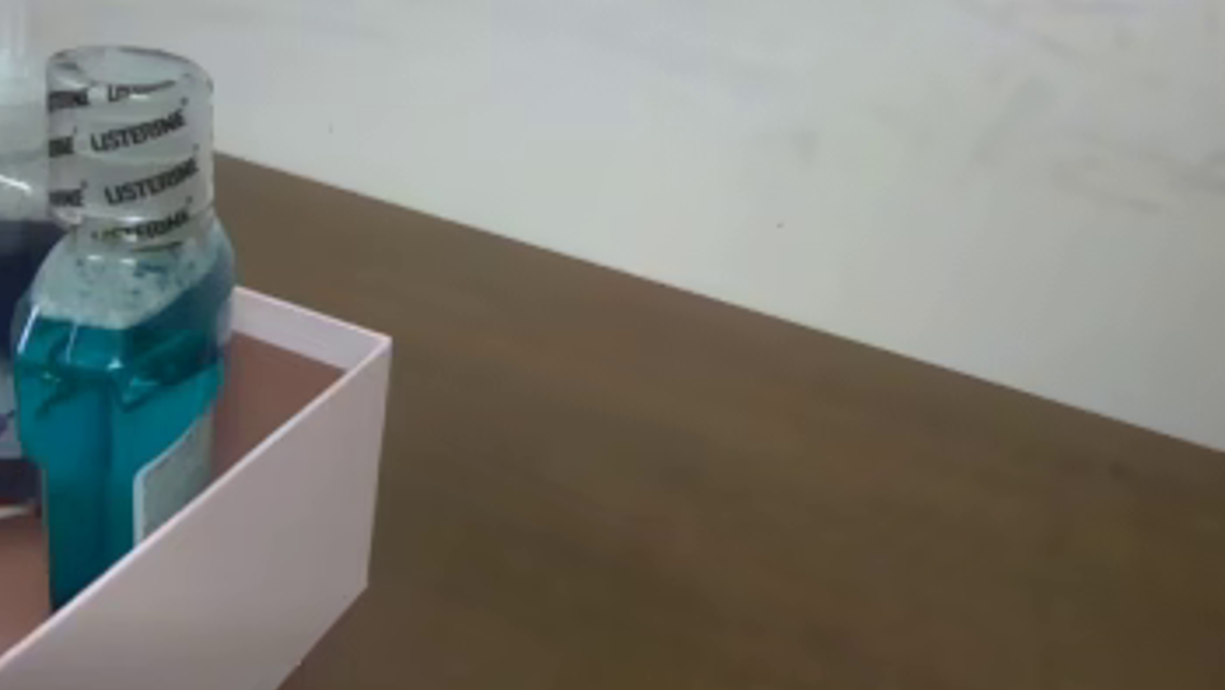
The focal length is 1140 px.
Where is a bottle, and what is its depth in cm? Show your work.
Location: (127, 309)
Edges: (18, 322), (224, 339)
Span in the image = √((224 − 18)² + (339 − 322)²) = 207 px
Physical span ≈ 4.2 cm
Depth = focal length × physical span / span in the image = 1140 × 4.2 / 207 = 23.1 cm
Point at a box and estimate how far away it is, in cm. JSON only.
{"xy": [127, 681], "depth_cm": 24.0}
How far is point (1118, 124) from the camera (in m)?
0.547
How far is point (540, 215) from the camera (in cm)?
64.8
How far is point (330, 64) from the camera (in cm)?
64.5
